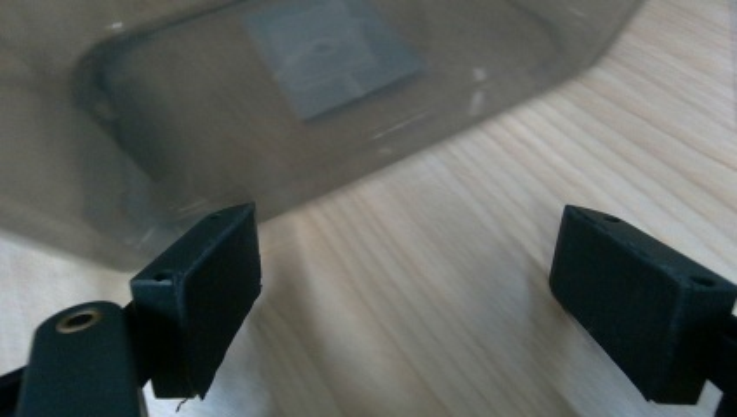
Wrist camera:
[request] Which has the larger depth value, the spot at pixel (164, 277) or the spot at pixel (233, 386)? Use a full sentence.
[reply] From the camera's viewpoint, the farther of the spot at pixel (164, 277) and the spot at pixel (233, 386) is the spot at pixel (233, 386).
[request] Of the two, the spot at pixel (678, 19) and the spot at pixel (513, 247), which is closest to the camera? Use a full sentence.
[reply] When the spot at pixel (678, 19) and the spot at pixel (513, 247) are compared by distance to the camera, the closer is the spot at pixel (513, 247).
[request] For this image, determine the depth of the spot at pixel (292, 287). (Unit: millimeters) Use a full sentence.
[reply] In this image, the depth of the spot at pixel (292, 287) is roughly 105 mm.
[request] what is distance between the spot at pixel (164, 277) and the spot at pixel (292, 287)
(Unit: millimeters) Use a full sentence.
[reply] The spot at pixel (292, 287) lies at a distance from the spot at pixel (164, 277) of about 47 mm.
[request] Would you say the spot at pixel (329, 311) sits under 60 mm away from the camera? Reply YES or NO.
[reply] NO
